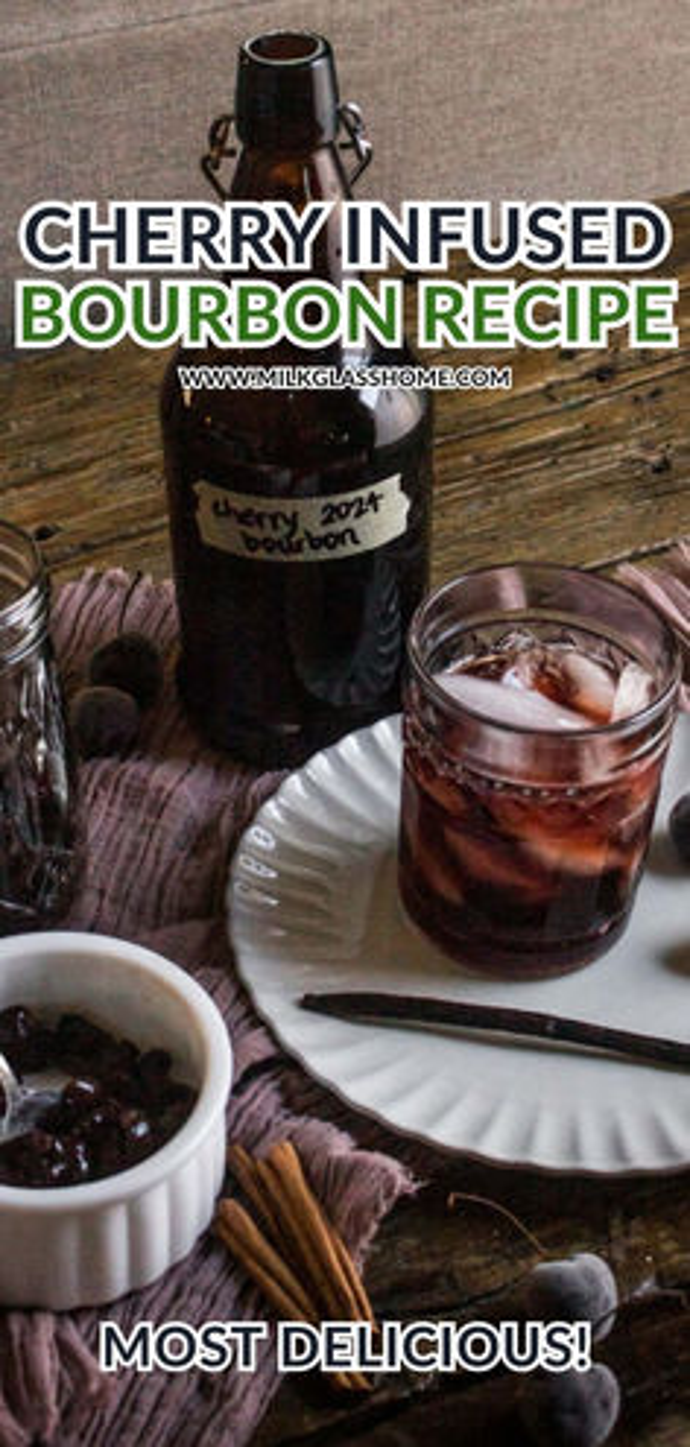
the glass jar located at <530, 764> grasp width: 7.3 centimeters
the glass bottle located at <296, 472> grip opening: 7.8 centimeters
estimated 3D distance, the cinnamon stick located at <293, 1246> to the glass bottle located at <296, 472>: 23.5 centimeters
